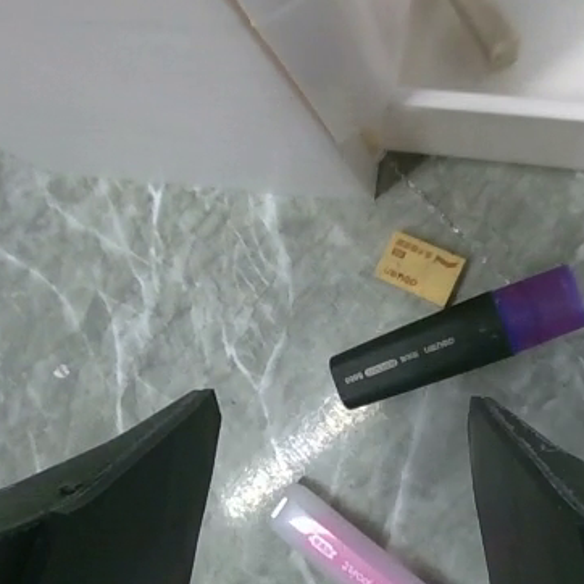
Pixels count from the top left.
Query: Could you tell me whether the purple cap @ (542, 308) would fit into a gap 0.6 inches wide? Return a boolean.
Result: false
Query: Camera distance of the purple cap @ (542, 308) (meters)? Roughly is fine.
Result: 0.25 meters
